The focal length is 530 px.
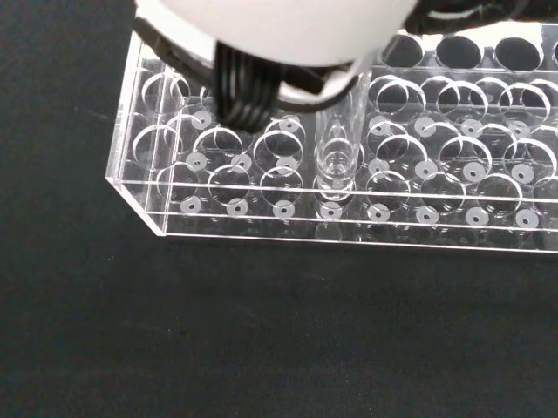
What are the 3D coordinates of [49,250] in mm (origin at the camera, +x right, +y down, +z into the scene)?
(-116, 20, 269)

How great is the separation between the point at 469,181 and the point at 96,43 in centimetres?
22.1

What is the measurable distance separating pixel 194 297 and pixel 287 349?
0.05 metres

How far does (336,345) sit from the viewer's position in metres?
0.25

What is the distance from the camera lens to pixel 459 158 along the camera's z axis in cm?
27.2

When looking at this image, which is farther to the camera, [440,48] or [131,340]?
[440,48]

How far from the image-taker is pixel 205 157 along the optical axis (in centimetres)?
27.4

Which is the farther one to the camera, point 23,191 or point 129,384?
point 23,191

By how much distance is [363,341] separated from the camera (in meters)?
0.25

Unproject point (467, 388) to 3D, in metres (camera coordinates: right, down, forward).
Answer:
(0.083, 0.080, 0.240)

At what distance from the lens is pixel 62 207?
0.907ft

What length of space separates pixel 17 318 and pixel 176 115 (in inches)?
4.95

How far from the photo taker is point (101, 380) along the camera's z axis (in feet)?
0.81

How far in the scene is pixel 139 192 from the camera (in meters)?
0.22

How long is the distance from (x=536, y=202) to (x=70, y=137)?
9.57 inches

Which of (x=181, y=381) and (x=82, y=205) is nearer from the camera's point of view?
(x=181, y=381)

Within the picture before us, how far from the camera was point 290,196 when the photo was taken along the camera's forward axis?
269mm

